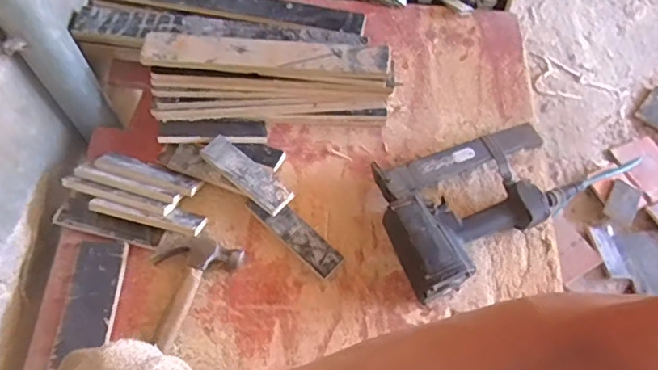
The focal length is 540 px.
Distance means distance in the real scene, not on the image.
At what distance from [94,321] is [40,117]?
1.115 feet

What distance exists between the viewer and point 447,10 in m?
1.109

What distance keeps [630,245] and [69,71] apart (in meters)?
1.507

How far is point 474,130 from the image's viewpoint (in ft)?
3.216

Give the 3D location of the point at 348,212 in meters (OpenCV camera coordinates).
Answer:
(0.033, 0.046, 0.891)

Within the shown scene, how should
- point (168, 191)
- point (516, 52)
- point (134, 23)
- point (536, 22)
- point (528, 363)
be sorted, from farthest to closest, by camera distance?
point (536, 22) → point (516, 52) → point (134, 23) → point (168, 191) → point (528, 363)

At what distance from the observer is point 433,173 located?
878 mm

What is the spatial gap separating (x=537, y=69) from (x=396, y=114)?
1.080 metres

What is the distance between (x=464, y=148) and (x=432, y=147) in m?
0.061

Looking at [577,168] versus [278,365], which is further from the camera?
[577,168]

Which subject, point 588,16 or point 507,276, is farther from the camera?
point 588,16

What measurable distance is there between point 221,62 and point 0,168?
354mm

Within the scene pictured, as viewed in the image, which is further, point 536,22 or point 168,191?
point 536,22

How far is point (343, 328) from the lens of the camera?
0.801 metres

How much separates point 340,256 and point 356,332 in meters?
0.117

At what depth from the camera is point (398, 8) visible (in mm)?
1099

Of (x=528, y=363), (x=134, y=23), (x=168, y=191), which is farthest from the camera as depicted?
(x=134, y=23)

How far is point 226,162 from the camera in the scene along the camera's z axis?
865 mm

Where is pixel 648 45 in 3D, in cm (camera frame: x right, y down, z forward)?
(114.3, -49.8, 193.4)

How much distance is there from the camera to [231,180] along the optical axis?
0.874 m

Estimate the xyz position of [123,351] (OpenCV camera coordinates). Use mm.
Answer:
(-139, 112, 366)

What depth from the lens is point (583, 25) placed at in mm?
1961

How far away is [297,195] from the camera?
899 millimetres
